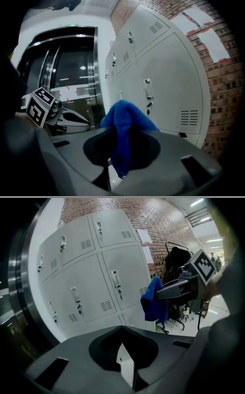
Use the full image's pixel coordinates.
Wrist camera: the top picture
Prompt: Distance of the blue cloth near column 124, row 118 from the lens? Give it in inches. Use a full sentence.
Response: The estimated depth of the blue cloth near column 124, row 118 from the camera is 3.4 in.

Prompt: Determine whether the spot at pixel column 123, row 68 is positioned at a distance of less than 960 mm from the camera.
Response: yes

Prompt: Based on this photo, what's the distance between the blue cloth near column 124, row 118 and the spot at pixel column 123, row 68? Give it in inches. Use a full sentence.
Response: The distance of the blue cloth near column 124, row 118 from the spot at pixel column 123, row 68 is about 18.4 in.

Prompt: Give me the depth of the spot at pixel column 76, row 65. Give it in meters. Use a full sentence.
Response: Looking through the camera, the spot at pixel column 76, row 65 is about 0.820 m away.

